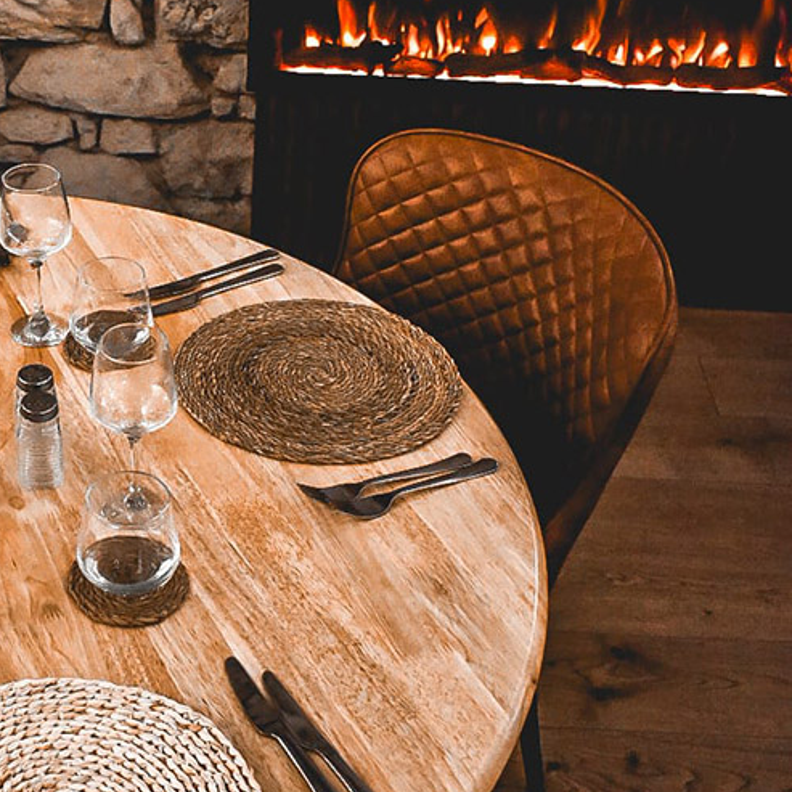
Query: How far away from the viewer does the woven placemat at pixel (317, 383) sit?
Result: I'd estimate 7.2 feet.
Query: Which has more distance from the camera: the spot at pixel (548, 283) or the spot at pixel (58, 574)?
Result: The spot at pixel (548, 283) is further away.
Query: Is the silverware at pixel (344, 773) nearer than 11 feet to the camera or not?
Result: Yes
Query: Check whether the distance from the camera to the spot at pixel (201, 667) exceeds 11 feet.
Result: No
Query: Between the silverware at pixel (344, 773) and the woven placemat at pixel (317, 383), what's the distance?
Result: It's about 1.9 feet.
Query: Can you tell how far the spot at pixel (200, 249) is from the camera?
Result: Estimated at 8.1 feet.
